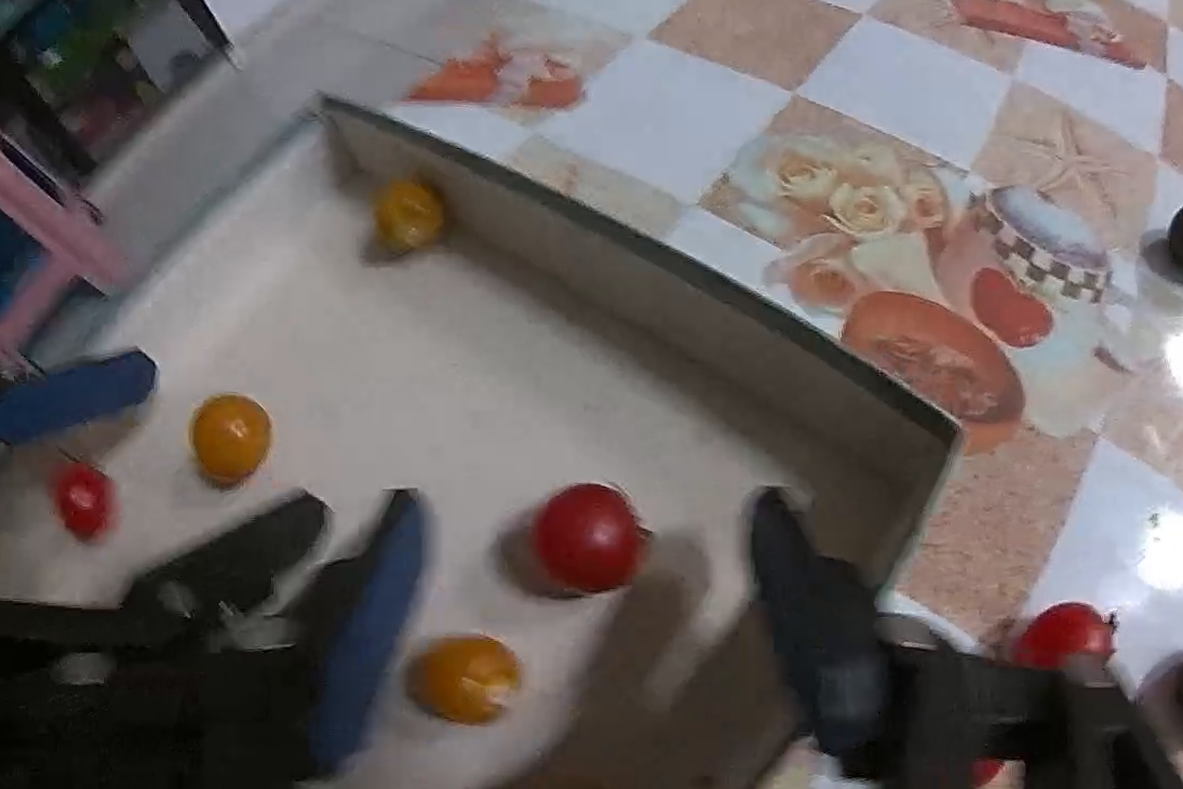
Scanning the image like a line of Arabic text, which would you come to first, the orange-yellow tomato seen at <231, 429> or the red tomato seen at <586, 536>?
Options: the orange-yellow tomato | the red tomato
the red tomato
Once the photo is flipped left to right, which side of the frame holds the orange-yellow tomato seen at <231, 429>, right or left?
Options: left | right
right
